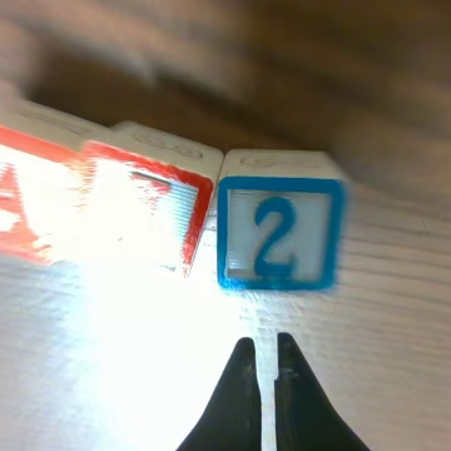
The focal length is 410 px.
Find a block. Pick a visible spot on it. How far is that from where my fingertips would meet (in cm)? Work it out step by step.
Where the fingertips would meet: pixel (254, 372), depth ≈ 9.5 cm
Block: pixel (152, 173), depth ≈ 9.1 cm
Ahead = object depth − fingertip depth = 9.1 − 9.5 = -0.4 cm
Right of the fingertips ≈ -2.3 cm
Down from the fingertips ≈ -4.6 cm
Total distance = √(ahead² + right² + down²) = √((-0.4)² + (-2.3)² + (-4.6)²) = 5.2 cm
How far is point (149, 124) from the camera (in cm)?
11.6
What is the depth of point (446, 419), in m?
0.157
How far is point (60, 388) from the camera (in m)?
0.150
